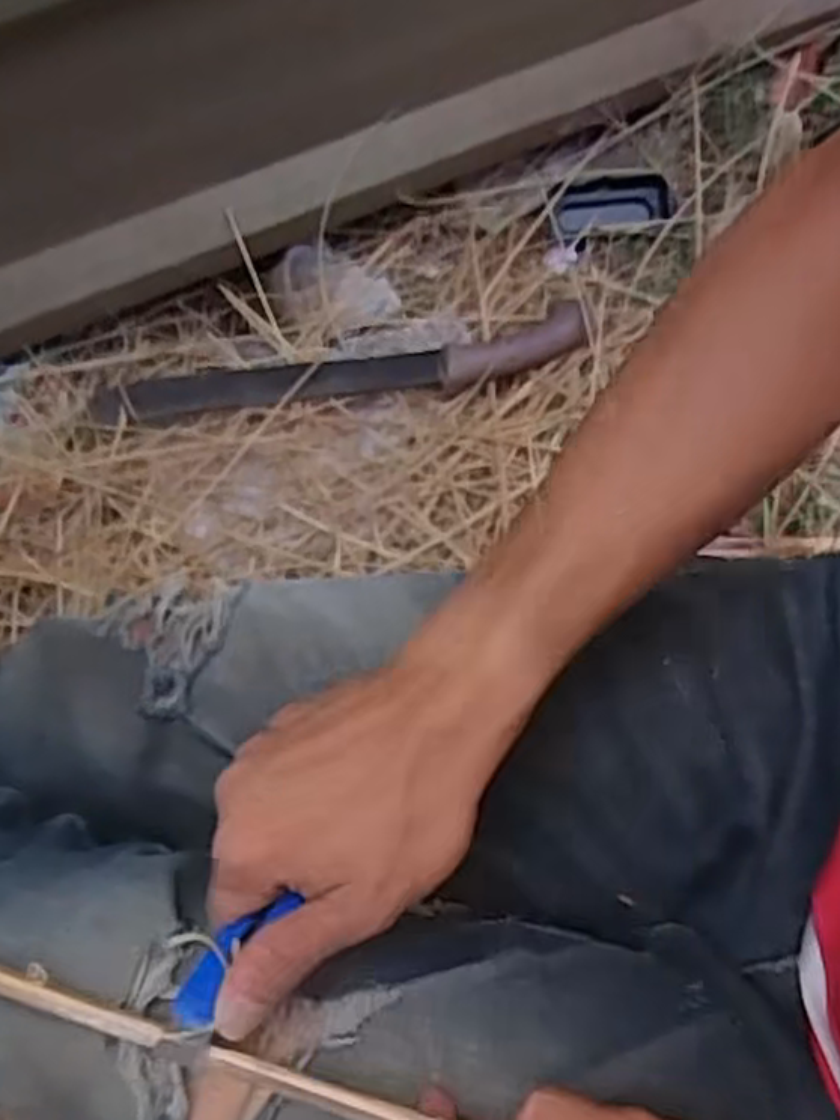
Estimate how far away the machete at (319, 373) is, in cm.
86.4
